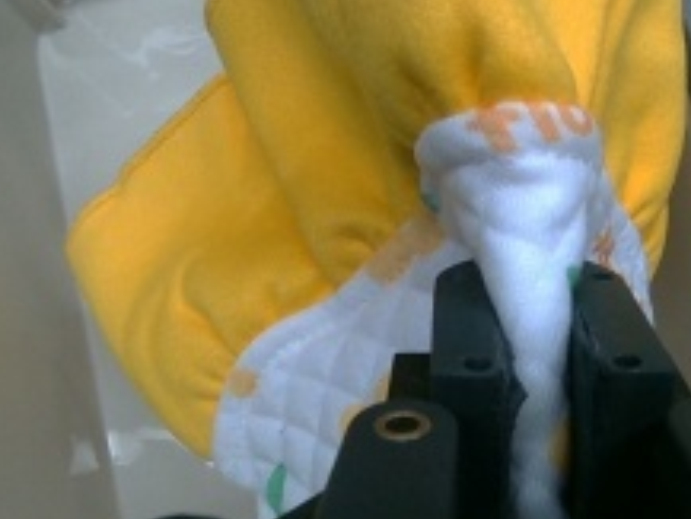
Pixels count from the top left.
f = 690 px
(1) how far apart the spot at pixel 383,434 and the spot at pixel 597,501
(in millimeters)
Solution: 27
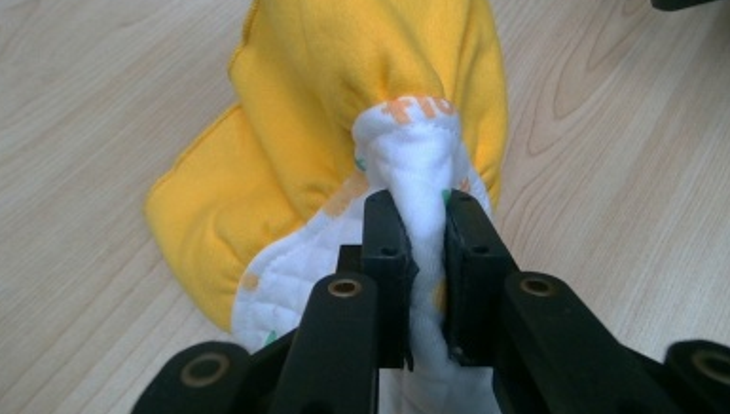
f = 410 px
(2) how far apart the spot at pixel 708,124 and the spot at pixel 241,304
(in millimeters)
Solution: 259
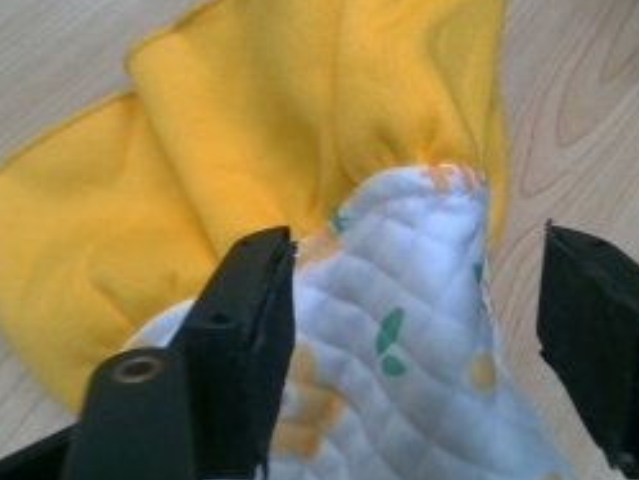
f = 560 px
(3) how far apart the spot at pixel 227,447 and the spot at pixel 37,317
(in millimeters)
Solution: 111
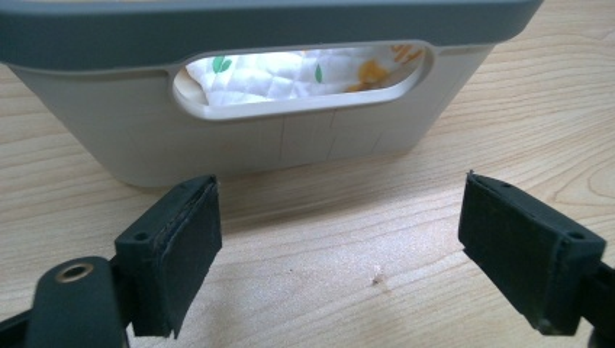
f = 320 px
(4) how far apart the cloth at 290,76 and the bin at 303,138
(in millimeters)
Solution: 35
